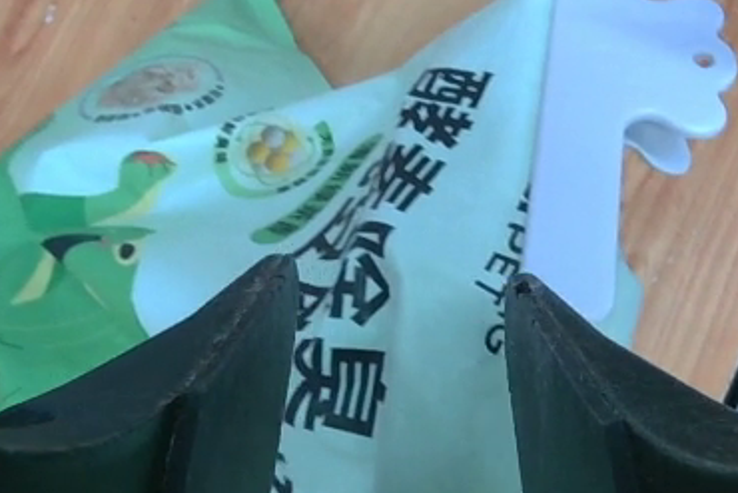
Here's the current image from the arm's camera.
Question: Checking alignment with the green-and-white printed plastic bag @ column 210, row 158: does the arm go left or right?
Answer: With the gripper as reference, the green-and-white printed plastic bag @ column 210, row 158 sits to the left.

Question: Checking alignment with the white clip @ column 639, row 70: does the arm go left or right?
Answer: With the gripper as reference, the white clip @ column 639, row 70 sits to the right.

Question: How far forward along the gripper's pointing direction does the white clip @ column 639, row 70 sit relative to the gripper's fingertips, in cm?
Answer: The approach depth from the fingertips to the white clip @ column 639, row 70 is about 6.4 cm.

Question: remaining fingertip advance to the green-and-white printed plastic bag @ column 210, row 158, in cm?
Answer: Along where the gripper points, the separation between its tips and the green-and-white printed plastic bag @ column 210, row 158 is 8.1 cm.

